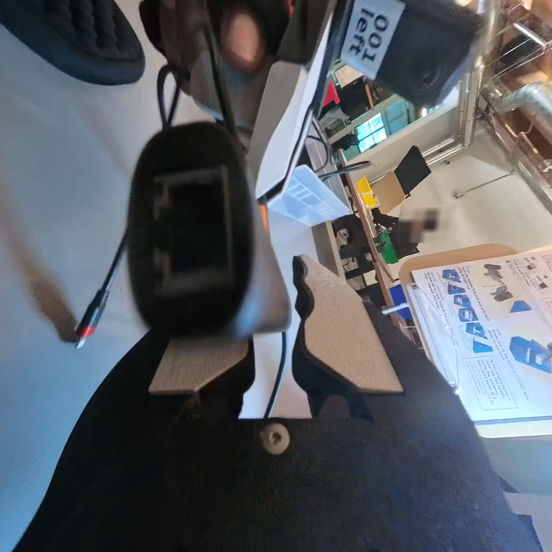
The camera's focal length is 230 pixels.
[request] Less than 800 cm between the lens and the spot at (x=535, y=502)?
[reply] yes
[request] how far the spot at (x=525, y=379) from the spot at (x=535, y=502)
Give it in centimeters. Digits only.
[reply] 516.3
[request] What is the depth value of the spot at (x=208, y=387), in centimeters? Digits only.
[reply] 6.4
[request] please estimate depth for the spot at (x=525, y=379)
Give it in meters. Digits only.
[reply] 0.391
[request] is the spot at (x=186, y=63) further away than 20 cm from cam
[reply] no
